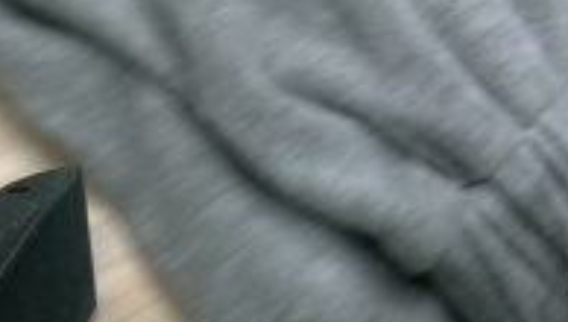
Looking at the spot at (546,112) and the spot at (332,180), the one further back is the spot at (546,112).
Looking at the spot at (77,267) and the spot at (127,27), the one further back is the spot at (127,27).
The spot at (408,218) has a depth from the camera of 10.2 centimeters.
The z-distance from the camera to the spot at (449,133) is 11.5 centimeters.
A string stretched from the spot at (546,112) to the spot at (332,180) would measure 5.5 centimeters.
The spot at (10,30) is at a depth of 10.2 centimeters.
The vector from the spot at (449,133) to the spot at (127,27) has a length of 6.0 centimeters.
